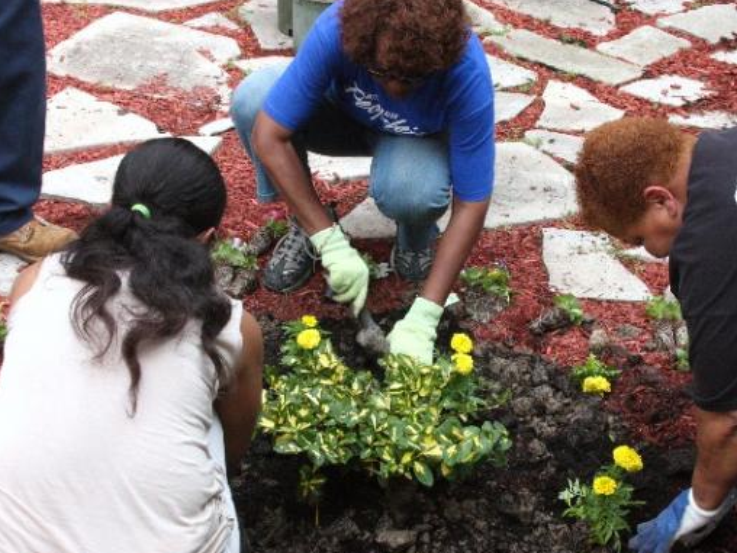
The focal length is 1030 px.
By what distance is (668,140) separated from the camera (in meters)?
2.15

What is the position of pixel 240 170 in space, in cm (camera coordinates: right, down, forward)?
(-52, -43, 419)

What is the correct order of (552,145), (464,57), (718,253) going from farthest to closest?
(552,145), (464,57), (718,253)

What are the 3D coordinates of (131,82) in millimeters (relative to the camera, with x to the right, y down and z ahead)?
(-1089, -893, 4790)

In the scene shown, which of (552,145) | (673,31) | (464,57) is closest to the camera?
(464,57)

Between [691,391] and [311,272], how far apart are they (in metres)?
1.66

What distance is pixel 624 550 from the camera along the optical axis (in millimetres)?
2616

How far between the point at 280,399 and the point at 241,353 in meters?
0.53

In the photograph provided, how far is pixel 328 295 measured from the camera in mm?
3481

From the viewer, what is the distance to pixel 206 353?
6.45 feet

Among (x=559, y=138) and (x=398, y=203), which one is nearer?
(x=398, y=203)

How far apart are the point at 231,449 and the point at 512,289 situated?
1.47m

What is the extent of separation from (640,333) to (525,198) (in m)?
0.91

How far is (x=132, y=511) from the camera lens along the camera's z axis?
1.88 m

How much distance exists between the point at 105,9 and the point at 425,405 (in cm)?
369

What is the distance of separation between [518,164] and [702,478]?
2216 mm

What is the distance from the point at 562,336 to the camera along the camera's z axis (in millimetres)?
3391

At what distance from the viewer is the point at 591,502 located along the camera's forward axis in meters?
2.63

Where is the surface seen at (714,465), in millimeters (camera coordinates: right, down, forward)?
(778, 424, 2272)

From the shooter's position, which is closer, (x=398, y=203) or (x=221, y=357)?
(x=221, y=357)

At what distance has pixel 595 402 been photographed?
3077mm

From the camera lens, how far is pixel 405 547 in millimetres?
2621

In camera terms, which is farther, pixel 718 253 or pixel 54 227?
pixel 54 227
